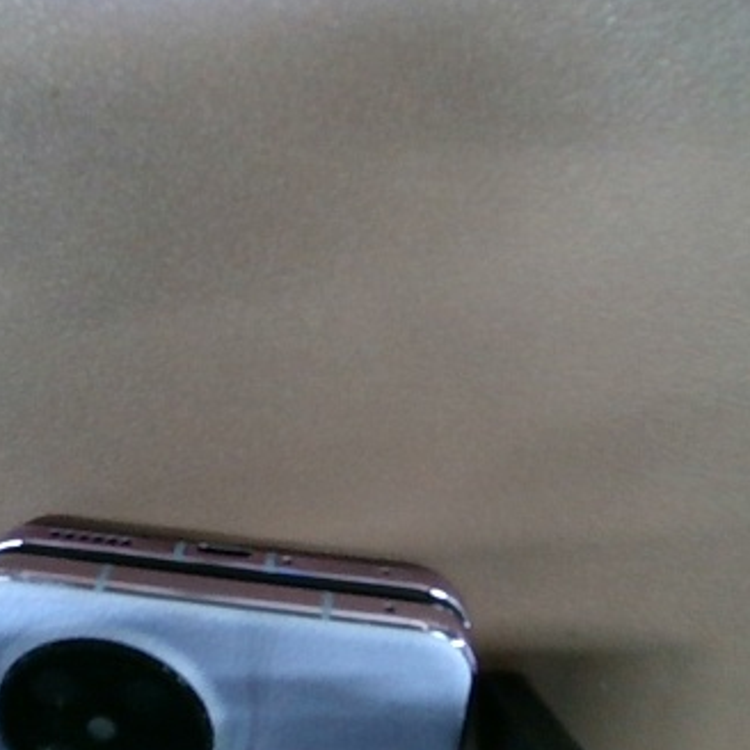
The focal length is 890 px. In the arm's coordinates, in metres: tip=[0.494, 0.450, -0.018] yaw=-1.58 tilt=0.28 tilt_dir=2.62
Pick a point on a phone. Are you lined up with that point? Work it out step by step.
Phone: at (216, 719)
Where the gripper would land: (225, 680)
Offset right in the image ≈ 0.006 m
Offset up in the image ≈ 0.019 m (measured in the arm's xy plane; from this camera angle, the point appears below the landing spot)
Image right, in the arm's axes = (cos(yaw), sin(yaw)) = (cos(-1.58), sin(-1.58)) = (-0.009, -1.000)
Image up, in the arm's axes = (-sin(yaw), cos(yaw)) = (1.000, -0.009)
Move = offset right * image right + offset up * image up = 0.006 * (-0.009, -1.000) + 0.019 * (1.000, -0.009) = (0.019, -0.006) m
Goal = tip + move = (0.494, 0.450) + (0.019, -0.006) = (0.513, 0.444) m
Distance to move = sqrt(0.019^2 + (-0.006)^2) = 0.01992 m
Lined up (within 0.02 m)? 0.01992 < 0.02, so yes
